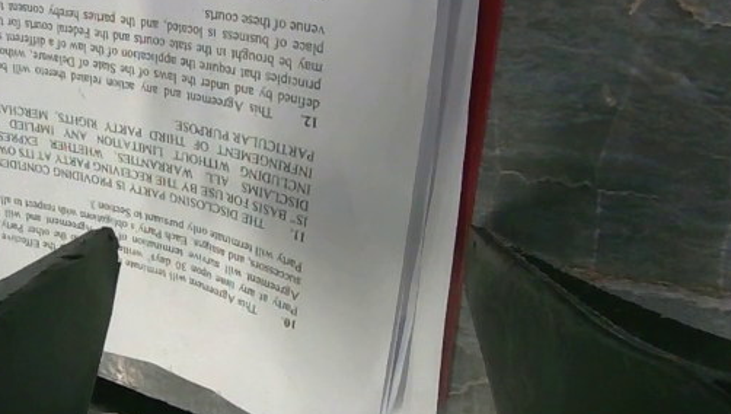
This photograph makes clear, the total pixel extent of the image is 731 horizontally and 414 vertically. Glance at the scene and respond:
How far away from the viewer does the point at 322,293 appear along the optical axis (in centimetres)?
16.5

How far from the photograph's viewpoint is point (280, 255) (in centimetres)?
16.6

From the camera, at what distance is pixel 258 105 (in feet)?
0.50

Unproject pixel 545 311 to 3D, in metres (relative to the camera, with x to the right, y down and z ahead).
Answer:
(0.028, 0.016, 0.106)

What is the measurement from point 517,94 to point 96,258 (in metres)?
0.10

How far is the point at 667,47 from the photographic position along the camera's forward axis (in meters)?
0.13

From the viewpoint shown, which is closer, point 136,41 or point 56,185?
point 136,41

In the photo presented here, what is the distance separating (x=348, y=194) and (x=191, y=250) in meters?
0.05

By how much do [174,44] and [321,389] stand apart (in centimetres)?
10.1

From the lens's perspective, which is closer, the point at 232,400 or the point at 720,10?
the point at 720,10

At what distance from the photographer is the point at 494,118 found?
0.14 metres

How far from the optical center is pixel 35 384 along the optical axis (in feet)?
0.32

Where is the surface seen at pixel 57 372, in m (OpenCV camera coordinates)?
(-0.055, 0.029, 0.108)

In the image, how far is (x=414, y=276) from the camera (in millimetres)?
158

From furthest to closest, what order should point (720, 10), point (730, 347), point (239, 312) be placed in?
point (239, 312) > point (720, 10) > point (730, 347)

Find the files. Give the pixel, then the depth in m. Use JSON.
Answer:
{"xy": [117, 35], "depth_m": 0.157}

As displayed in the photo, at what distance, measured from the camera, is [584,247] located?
150mm

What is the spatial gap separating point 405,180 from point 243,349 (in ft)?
0.24
